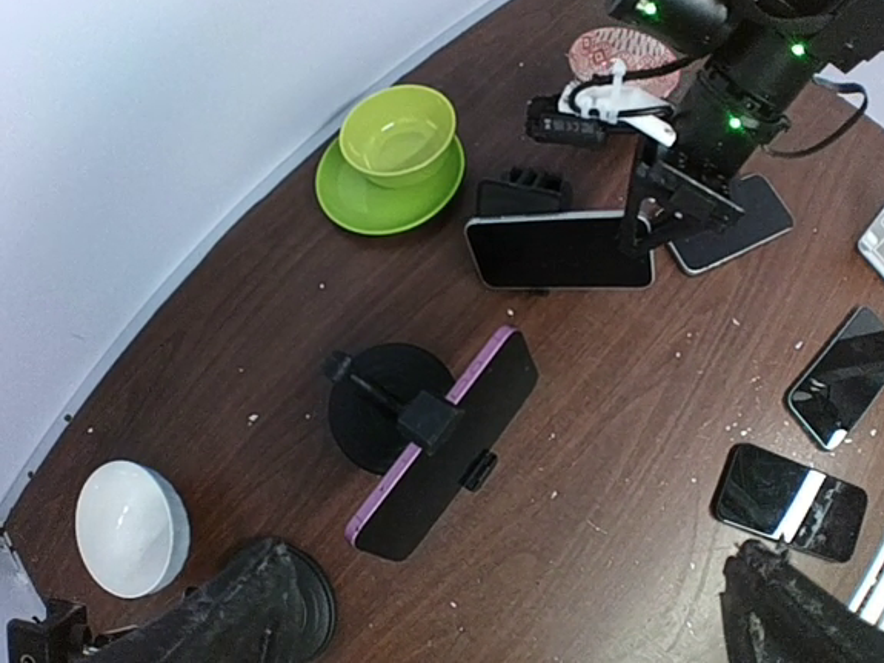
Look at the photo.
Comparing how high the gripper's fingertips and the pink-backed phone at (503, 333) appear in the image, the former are lower.
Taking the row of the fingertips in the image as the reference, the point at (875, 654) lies below it.
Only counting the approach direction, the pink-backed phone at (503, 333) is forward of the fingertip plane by 0.182 metres.
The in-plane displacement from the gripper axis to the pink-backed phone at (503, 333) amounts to 0.004 metres left and 0.037 metres down.
